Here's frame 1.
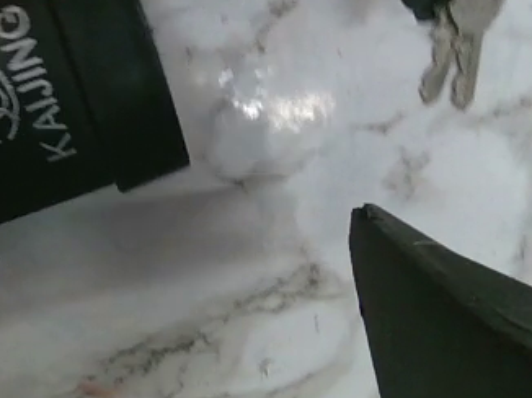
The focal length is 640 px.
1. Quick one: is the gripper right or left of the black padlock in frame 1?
Right
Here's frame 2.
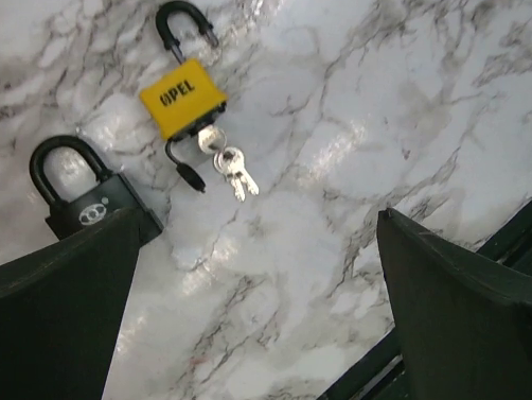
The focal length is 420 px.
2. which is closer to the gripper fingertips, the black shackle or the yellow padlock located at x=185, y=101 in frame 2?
The yellow padlock
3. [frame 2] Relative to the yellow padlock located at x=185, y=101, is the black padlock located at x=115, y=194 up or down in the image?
Down
